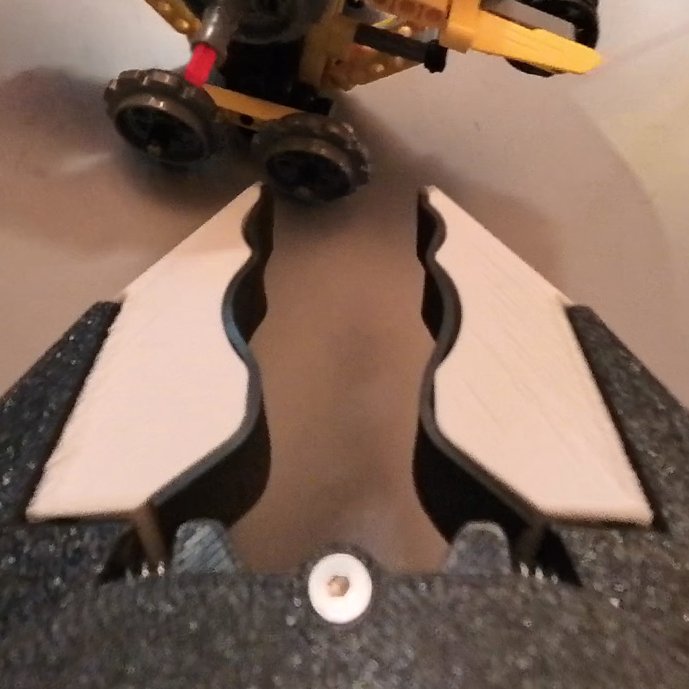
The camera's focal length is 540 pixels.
1. Estimate the camera's range to pixel [395, 486]. I need it in centimetres. No need to be exact.
17 centimetres.
2. Estimate the camera's range to pixel [317, 337]. I need it in centimetres. No need to be exact.
18 centimetres.
3. Estimate the camera's range to pixel [419, 484]. I need it in centimetres. No need to be exact.
9 centimetres.
4. Estimate the camera's range to pixel [25, 44]. I need it in centimetres. No need to be exact.
19 centimetres.
5. Estimate the camera's range to pixel [531, 569]. I need it in centimetres. No need to be exact.
7 centimetres.
6. Estimate the camera's range to pixel [113, 560]. I need it in centimetres. No need to be exact.
6 centimetres.
7. What distance is pixel [87, 484] from the camera at? I need it in centimetres. No need to be exact.
7 centimetres.
